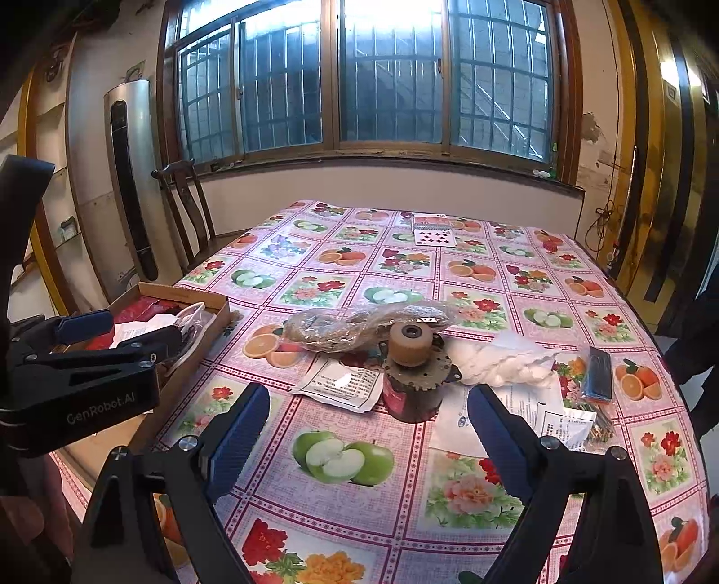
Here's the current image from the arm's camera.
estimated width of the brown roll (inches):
1.3
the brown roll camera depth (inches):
8.0
